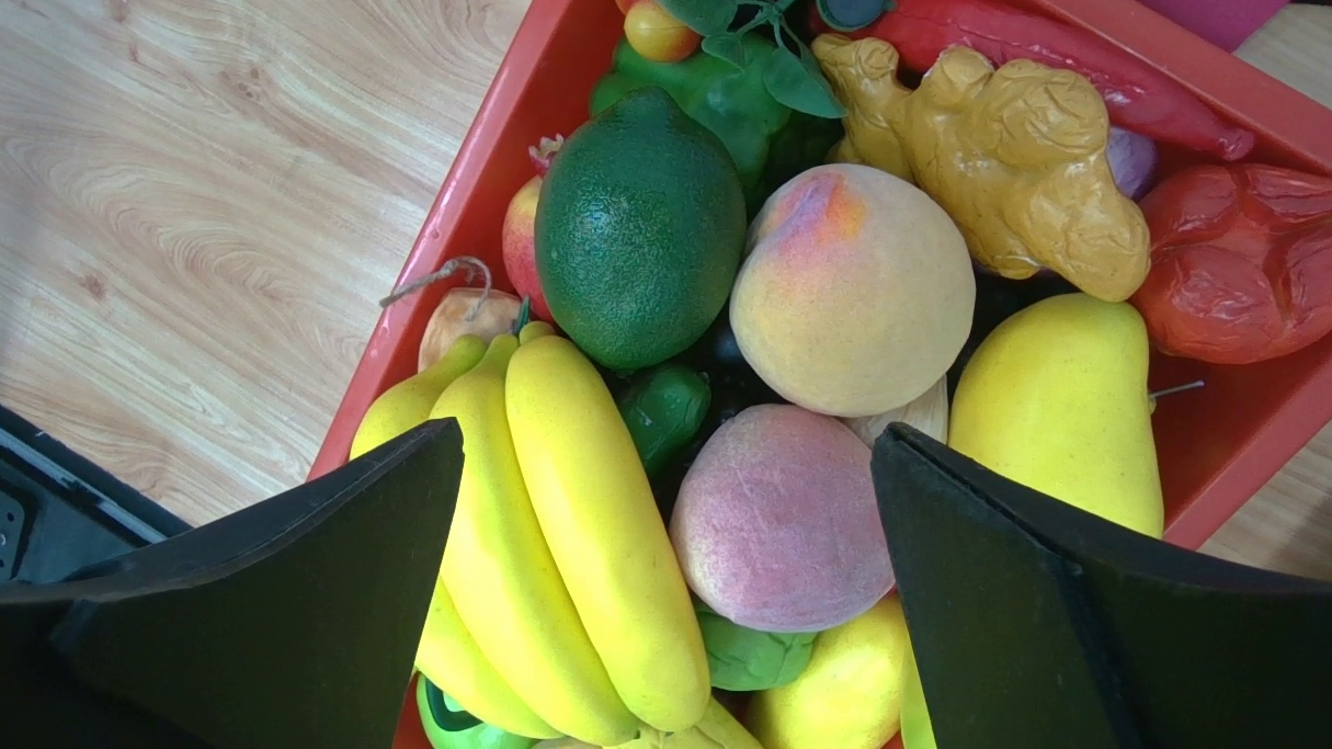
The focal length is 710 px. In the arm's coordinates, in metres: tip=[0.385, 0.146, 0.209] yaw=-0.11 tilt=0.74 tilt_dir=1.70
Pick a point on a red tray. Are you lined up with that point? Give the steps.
Red tray: pixel (1237, 427)
Spot straight below the gripper: (734, 343)
Error right in the picture ≈ 0.165 m
Error up in the picture ≈ -0.023 m
Picture right, in the arm's axes = (cos(yaw), sin(yaw)) = (cos(-0.11), sin(-0.11)) = (0.994, -0.110)
Picture up, in the arm's axes = (-sin(yaw), cos(yaw)) = (0.110, 0.994)
Move = error right * picture right + error up * picture up = 0.165 * (0.994, -0.110) + (-0.023) * (0.110, 0.994) = (0.161, -0.041) m
Target = tip + move = (0.385, 0.146) + (0.161, -0.041) = (0.546, 0.105) m
Length of the move = sqrt(0.161^2 + (-0.041)^2) = 0.166 m
Lined up (within 0.02 m)? 0.166 >= 0.02, so no
